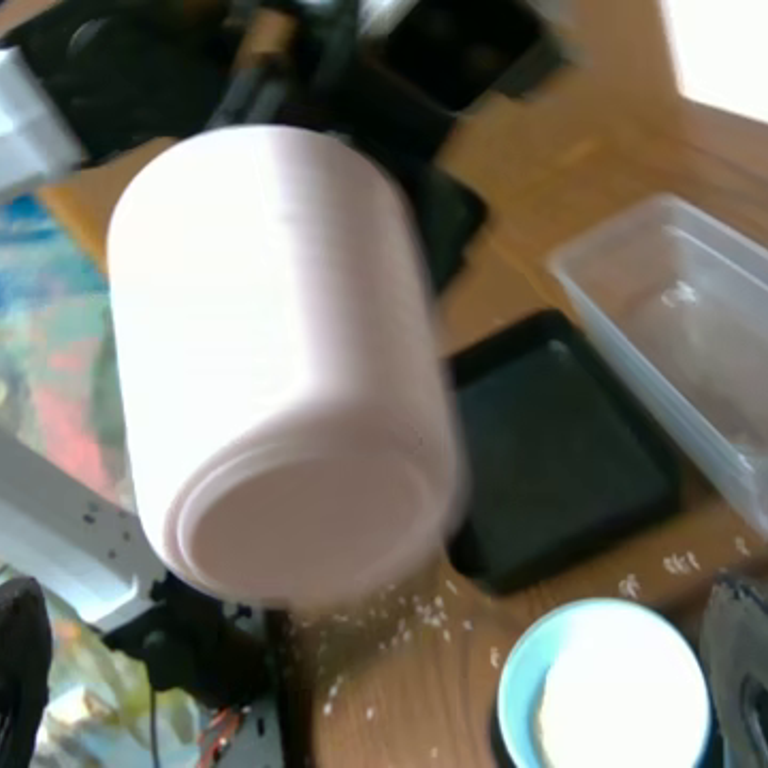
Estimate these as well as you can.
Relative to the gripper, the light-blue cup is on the right.
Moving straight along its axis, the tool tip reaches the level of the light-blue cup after 260 millimeters.
